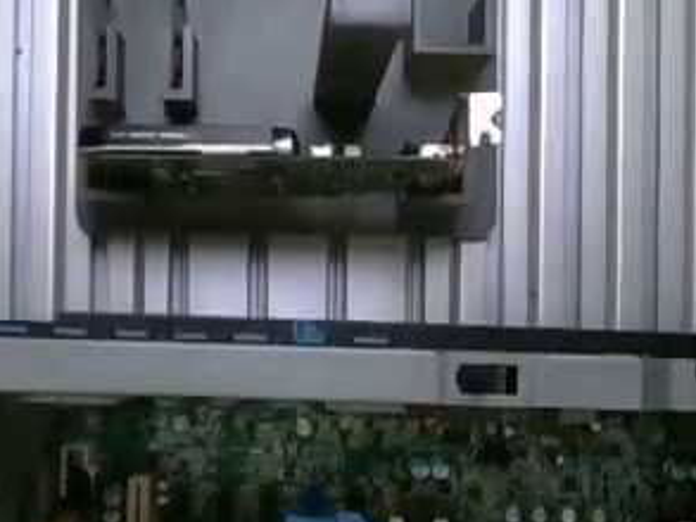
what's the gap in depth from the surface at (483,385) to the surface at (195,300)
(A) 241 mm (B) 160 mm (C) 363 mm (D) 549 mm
(B) 160 mm
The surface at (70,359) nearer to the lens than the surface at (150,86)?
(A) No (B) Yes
(B) Yes
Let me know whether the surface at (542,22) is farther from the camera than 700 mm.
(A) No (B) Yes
(A) No
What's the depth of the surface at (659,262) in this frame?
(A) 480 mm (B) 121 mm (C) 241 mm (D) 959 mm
(A) 480 mm
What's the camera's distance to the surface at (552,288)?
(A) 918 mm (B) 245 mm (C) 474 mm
(C) 474 mm
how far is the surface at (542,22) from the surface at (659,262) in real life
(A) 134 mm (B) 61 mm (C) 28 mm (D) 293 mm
(A) 134 mm
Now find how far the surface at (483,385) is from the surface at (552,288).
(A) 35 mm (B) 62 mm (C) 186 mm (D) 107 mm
(C) 186 mm
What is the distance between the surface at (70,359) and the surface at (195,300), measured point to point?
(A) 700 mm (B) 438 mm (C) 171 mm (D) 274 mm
(C) 171 mm
